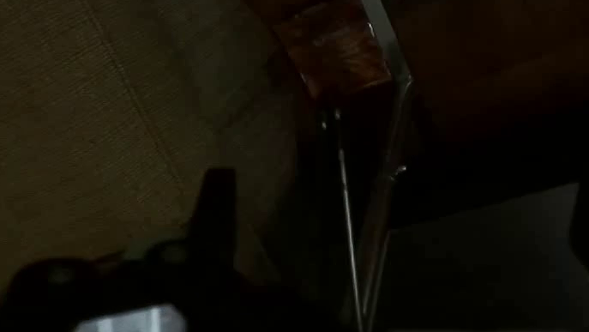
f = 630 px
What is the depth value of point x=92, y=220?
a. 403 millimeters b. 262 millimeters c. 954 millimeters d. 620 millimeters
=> d
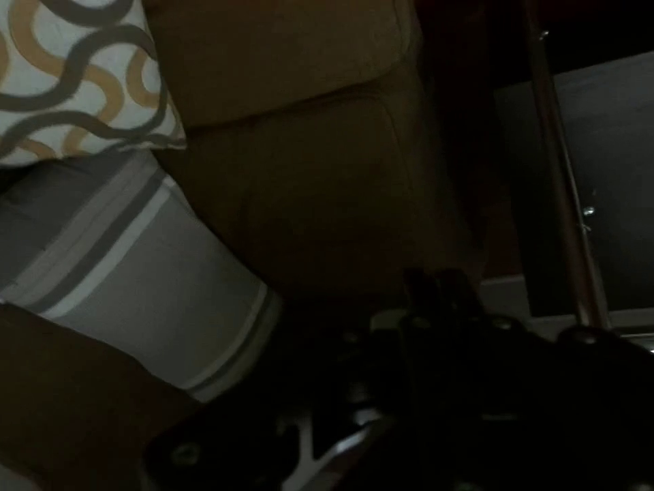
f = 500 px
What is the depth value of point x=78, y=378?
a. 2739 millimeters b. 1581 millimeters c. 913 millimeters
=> c
